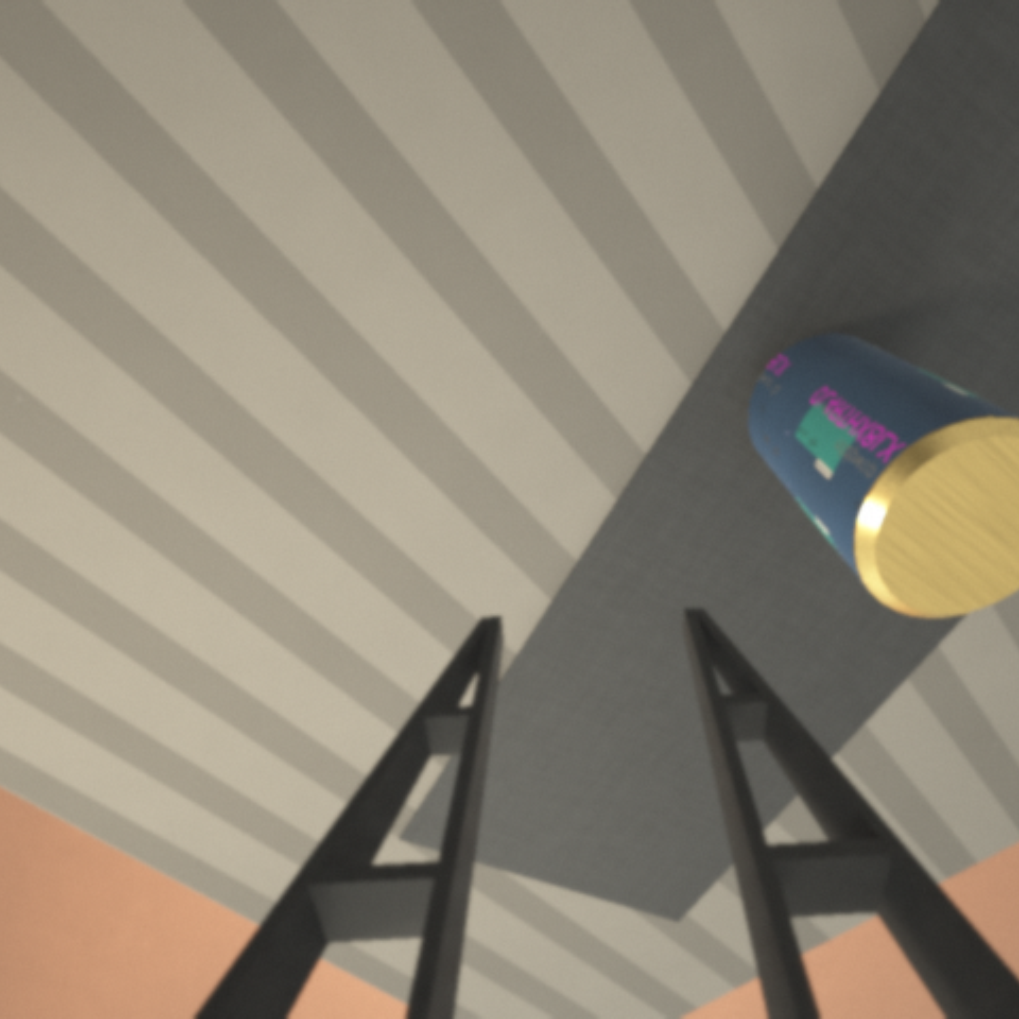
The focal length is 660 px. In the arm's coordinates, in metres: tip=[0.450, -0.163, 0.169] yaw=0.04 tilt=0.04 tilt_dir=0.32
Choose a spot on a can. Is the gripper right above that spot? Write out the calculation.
Can: pixel (911, 474)
Going straight down, the gripper lands at: (564, 379)
Offset right in the picture ≈ 0.092 m
Offset up in the picture ≈ 0.003 m
Picture right, in the arm's axes = (cos(yaw), sin(yaw)) = (cos(0.04), sin(0.04)) = (0.999, 0.040)
Picture up, in the arm's axes = (-sin(yaw), cos(yaw)) = (-0.040, 0.999)
Move = offset right · picture right + offset up · picture up = 0.092 · (0.999, 0.040) + 0.003 · (-0.040, 0.999) = (0.092, 0.007) m
Target = tip + move = (0.450, -0.163) + (0.092, 0.007) = (0.542, -0.156) m
Length of the move = √(0.092² + 0.007²) = 0.092 m
Lined up (within 0.02 m)? 0.092 ≥ 0.02, so no
